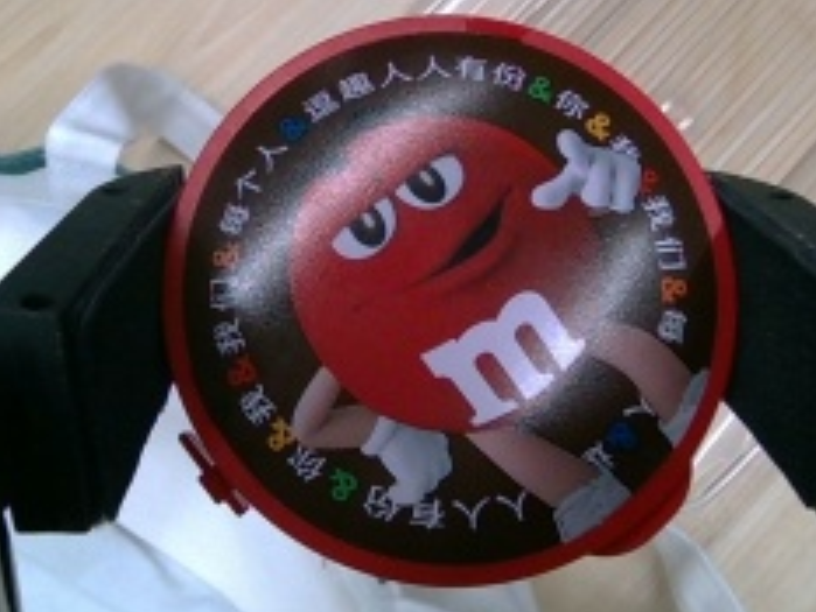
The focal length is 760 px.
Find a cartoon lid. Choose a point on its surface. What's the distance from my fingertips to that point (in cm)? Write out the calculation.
Where the fingertips would meet: pixel (456, 234), depth ≈ 11.2 cm
Cartoon lid: pixel (453, 267), depth ≈ 8.7 cm
Ahead = object depth − fingertip depth = 8.7 − 11.2 = -2.5 cm
Right of the fingertips ≈ -0.2 cm
Down from the fingertips ≈ 0.3 cm
Total distance = √(ahead² + right² + down²) = √((-2.5)² + (-0.2)² + 0.3²) = 2.5 cm
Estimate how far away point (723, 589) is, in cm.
25.3
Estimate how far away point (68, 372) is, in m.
0.070
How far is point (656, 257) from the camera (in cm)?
8.9
